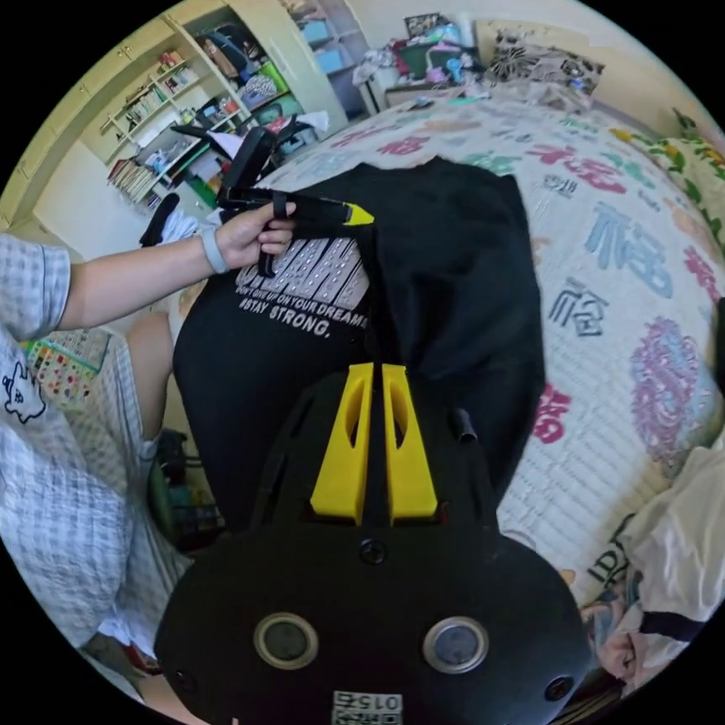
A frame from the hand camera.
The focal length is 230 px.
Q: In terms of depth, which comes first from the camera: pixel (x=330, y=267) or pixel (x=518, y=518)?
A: pixel (x=518, y=518)
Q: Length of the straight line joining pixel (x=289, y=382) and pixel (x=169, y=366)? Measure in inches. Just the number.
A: 15.3
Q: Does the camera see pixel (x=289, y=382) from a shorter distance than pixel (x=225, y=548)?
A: No.
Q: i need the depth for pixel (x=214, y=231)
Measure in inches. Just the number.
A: 10.0
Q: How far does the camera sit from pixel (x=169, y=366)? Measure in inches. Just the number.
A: 16.1
